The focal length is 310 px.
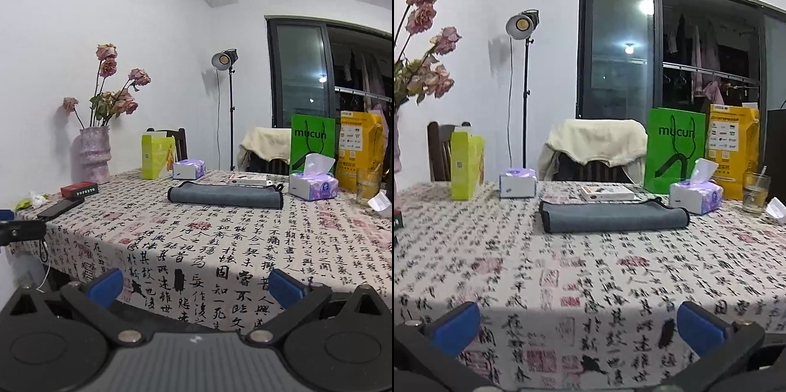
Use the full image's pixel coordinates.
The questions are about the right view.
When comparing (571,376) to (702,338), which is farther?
(571,376)

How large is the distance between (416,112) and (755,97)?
331.5 cm

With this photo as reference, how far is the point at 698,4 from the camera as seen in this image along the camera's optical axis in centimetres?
280.4

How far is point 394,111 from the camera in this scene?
2.094 feet

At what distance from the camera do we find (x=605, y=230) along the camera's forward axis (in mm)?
572

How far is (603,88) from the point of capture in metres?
2.408

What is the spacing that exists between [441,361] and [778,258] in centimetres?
55.5

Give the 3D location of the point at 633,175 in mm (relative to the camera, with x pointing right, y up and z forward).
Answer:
(257, 120, 1816)

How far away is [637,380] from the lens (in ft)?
1.095

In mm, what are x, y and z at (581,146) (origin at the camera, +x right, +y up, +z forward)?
(-45, 283, 1770)

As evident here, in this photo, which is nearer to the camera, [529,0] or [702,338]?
[702,338]

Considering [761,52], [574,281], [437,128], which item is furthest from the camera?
[761,52]

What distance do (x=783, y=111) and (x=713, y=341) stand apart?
1.010 m

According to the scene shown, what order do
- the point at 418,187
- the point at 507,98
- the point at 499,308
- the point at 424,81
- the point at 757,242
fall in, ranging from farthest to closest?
the point at 507,98
the point at 418,187
the point at 424,81
the point at 757,242
the point at 499,308

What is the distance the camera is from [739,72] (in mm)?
3488

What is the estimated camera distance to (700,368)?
65mm

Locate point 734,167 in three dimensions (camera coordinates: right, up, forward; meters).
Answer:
(0.472, 0.101, 0.936)

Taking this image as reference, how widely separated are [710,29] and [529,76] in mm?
2559

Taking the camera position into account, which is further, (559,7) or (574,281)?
(559,7)

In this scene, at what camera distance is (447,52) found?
810 mm

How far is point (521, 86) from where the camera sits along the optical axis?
2018 millimetres

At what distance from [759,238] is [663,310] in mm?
364

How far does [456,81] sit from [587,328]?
1417mm
